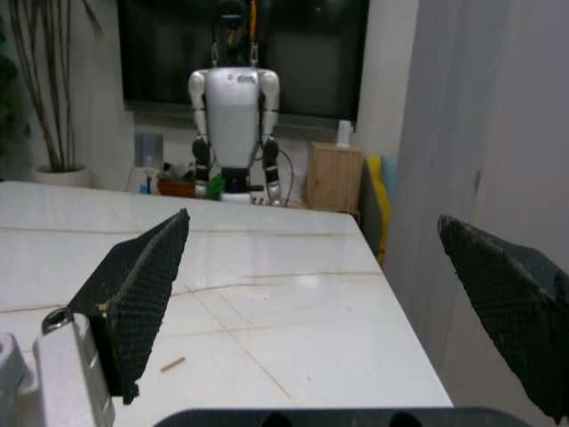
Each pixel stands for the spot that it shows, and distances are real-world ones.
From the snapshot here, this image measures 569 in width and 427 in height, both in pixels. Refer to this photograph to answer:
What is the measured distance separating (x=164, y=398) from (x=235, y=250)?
1.263 ft

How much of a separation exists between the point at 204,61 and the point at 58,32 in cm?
125.6

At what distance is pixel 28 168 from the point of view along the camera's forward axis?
104.20 inches

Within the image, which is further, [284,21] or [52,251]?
[284,21]

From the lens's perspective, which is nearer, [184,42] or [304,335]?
[304,335]

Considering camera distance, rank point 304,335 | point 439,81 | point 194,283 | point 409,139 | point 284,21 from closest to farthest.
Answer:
point 304,335 < point 194,283 < point 439,81 < point 409,139 < point 284,21

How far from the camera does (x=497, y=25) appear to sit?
3.142 feet

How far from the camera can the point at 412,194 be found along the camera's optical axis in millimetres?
1546

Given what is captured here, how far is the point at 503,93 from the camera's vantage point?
2.977 feet

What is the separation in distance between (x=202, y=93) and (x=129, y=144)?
1844mm

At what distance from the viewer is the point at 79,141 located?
102.99 inches

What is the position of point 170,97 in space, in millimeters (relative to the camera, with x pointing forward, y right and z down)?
(2387, -924, -746)

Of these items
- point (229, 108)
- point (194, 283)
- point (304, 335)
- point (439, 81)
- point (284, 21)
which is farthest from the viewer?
point (284, 21)

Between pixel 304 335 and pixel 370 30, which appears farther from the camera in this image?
pixel 370 30

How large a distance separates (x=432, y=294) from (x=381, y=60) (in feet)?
5.486

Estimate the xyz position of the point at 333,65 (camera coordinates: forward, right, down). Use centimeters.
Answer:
(230.2, 42.3, -91.2)

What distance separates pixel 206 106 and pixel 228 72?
0.438ft

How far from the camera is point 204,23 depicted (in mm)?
2245

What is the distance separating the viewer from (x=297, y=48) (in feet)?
7.519

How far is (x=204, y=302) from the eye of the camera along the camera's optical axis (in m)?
0.553

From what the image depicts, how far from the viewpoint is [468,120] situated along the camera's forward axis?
1.071m

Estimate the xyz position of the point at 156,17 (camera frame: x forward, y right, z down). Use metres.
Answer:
(2.255, -0.990, -1.183)

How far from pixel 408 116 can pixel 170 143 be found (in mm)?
1973
